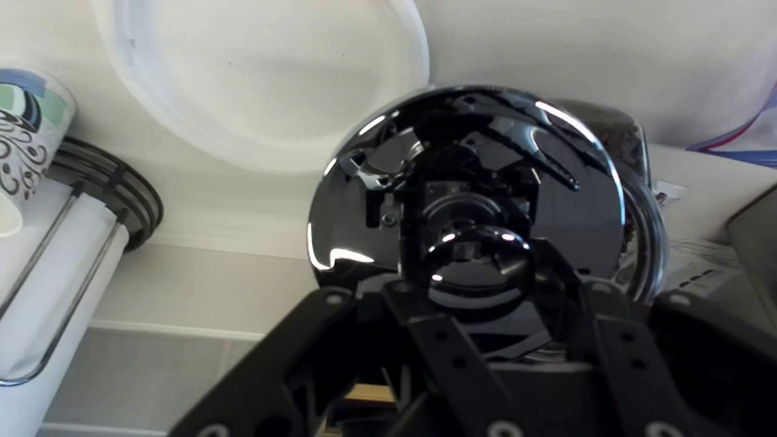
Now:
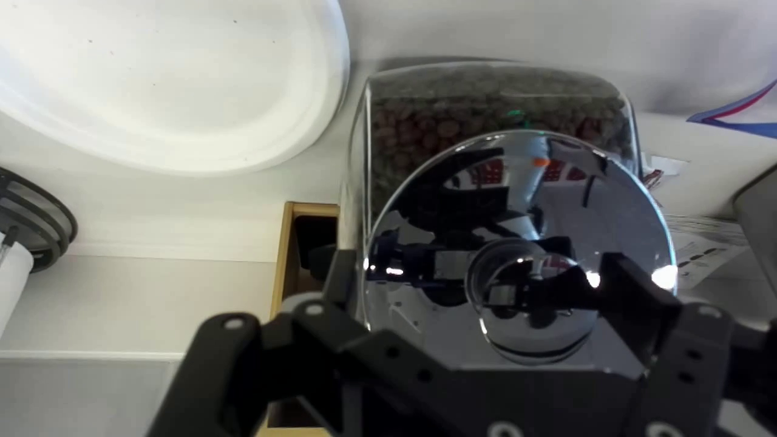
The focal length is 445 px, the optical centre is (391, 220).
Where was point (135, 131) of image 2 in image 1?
[241, 134]
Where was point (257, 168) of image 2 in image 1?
hidden
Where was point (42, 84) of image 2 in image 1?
[183, 92]
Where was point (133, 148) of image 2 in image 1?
[237, 148]
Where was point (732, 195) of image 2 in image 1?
[727, 219]
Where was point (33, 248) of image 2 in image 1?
[131, 229]
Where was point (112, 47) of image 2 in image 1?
[244, 68]
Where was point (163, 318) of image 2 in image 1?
[225, 302]
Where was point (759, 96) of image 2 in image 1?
[743, 129]
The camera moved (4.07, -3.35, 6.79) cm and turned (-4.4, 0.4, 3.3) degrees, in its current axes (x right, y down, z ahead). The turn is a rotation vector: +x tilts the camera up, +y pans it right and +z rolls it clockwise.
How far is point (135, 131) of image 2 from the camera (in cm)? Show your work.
Same point in image 1: (241, 134)
Lens distortion: small
With the camera's turn undone = (241, 134) rotated by (4.4, -0.4, -3.3) degrees = (229, 107)
Shift in x = 229 − 135 = 94 px
Pixels from centre = 229 − 391 = -162 px
Depth = (focal length × move right − pixels from centre × move ahead) / shift = (445 × 4.07 − (-162) × 6.79) / 94 = (1811.15 − (-1099.98)) / 94 = 2911.13 / 94 = 31.0 cm
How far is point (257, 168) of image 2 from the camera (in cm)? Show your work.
Same point in image 1: hidden, so can't triangulate
Estimated depth ≈ 32.5 cm
